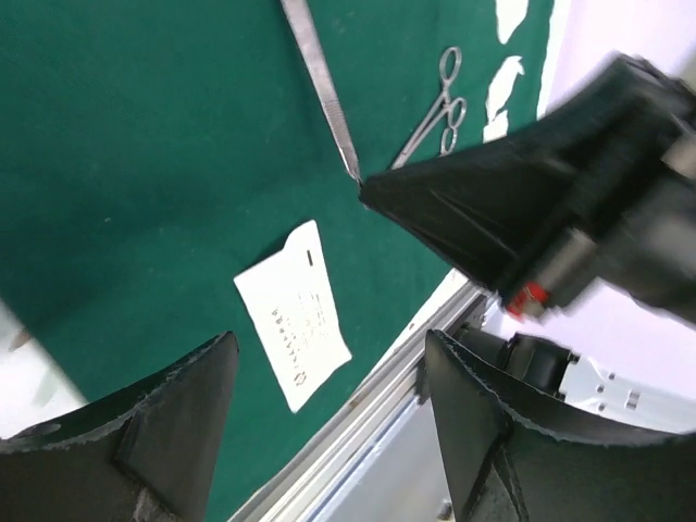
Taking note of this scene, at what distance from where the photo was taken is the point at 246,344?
0.24m

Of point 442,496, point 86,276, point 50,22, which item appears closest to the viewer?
point 50,22

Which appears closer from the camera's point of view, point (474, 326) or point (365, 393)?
point (365, 393)

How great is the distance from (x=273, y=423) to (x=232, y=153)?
180 millimetres

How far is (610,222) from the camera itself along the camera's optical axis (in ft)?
0.54

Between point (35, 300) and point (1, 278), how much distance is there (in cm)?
1.3

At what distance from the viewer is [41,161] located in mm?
132

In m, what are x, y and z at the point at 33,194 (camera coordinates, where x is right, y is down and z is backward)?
(-0.102, -0.022, -0.133)

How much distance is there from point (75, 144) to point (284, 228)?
11.1cm

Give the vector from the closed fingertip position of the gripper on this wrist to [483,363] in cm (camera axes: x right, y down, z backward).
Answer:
(4.1, 0.1, 3.9)

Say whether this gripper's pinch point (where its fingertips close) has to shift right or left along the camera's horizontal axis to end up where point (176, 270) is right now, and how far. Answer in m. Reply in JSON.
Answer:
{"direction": "left", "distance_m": 0.070}

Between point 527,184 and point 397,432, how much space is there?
0.39m

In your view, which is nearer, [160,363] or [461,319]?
[160,363]

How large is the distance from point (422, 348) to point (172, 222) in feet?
1.19

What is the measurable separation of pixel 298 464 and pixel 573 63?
65.2 centimetres

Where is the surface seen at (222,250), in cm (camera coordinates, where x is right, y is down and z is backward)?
(-6.3, -0.7, -20.3)

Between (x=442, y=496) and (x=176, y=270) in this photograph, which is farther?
(x=442, y=496)

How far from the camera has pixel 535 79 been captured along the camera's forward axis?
0.53m

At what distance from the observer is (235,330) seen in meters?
0.23

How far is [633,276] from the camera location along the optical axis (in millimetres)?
166

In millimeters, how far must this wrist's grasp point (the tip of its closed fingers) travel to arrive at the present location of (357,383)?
232

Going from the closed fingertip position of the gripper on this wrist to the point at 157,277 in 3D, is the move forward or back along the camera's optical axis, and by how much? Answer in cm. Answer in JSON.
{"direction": "forward", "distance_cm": 3.0}

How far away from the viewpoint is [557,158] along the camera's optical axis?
0.516ft

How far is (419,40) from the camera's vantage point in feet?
0.94

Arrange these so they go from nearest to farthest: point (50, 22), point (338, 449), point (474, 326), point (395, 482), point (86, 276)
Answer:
point (50, 22) → point (86, 276) → point (338, 449) → point (395, 482) → point (474, 326)

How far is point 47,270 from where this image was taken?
0.14 metres

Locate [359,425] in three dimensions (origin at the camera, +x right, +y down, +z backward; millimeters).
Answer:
(4, 155, -406)
